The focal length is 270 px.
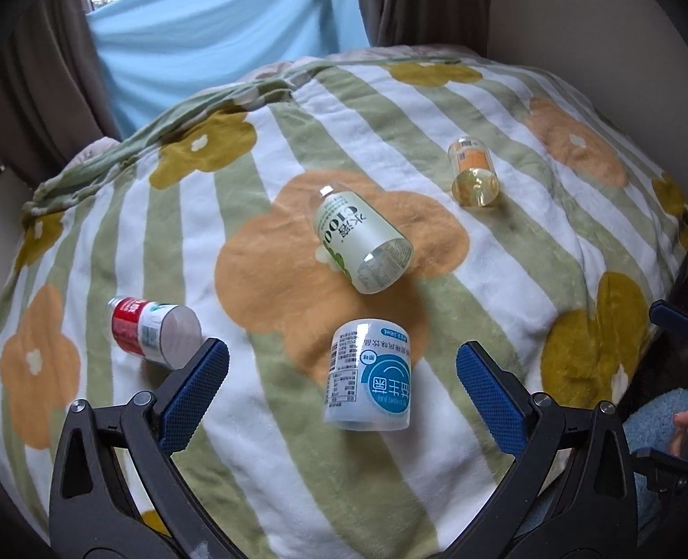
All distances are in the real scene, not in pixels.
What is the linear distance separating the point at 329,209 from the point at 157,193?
1.265 feet

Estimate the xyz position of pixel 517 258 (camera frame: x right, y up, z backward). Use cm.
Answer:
(19.6, 2.1, -26.2)

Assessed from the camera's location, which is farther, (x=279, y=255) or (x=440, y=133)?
(x=440, y=133)

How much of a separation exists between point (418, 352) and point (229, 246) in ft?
0.842

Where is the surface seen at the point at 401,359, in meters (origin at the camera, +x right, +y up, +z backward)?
(0.039, -0.055, -0.177)

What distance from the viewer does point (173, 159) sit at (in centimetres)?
45.0

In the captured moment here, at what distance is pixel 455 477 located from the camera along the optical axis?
17.2cm

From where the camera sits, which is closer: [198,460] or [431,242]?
[198,460]

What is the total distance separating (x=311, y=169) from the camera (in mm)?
392

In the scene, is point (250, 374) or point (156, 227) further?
point (156, 227)

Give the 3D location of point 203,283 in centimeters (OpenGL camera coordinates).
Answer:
(-17.0, -0.7, -29.9)

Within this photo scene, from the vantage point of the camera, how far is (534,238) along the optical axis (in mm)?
272

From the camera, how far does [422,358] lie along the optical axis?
228 mm

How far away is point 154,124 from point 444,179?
70.8 centimetres

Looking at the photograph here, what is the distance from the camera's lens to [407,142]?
39.1 cm

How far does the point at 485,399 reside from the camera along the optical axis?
8.5 cm

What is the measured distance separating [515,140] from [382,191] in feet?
0.940

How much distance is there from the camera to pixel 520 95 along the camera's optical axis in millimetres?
415

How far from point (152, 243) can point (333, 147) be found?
33.3cm

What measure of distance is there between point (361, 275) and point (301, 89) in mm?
520

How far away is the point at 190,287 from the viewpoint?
0.977 ft

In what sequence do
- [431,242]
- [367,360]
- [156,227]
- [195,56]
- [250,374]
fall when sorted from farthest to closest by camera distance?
[195,56]
[156,227]
[431,242]
[250,374]
[367,360]

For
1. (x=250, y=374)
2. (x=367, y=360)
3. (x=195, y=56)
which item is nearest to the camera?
(x=367, y=360)
